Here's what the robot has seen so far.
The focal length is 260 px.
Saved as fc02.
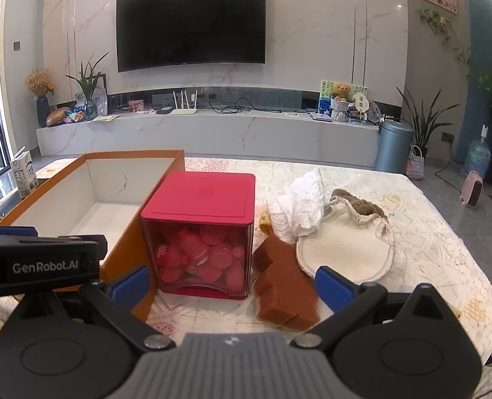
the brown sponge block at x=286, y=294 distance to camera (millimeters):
250
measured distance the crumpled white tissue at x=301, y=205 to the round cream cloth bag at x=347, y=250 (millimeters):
89
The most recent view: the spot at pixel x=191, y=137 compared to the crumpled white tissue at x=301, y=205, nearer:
crumpled white tissue at x=301, y=205
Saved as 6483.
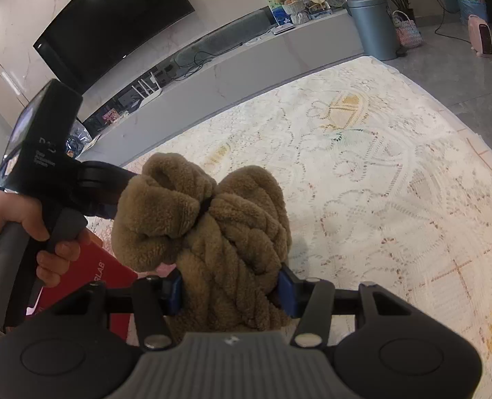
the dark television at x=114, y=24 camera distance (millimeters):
1285
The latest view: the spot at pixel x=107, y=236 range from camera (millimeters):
408
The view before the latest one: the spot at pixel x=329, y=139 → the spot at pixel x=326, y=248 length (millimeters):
1609
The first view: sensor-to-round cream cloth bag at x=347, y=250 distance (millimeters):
297
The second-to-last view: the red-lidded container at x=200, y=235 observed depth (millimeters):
265
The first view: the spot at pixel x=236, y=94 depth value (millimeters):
1913
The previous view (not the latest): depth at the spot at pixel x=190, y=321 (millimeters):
267
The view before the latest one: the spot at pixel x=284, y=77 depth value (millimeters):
1808
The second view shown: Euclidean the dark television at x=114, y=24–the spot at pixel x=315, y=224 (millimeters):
1882
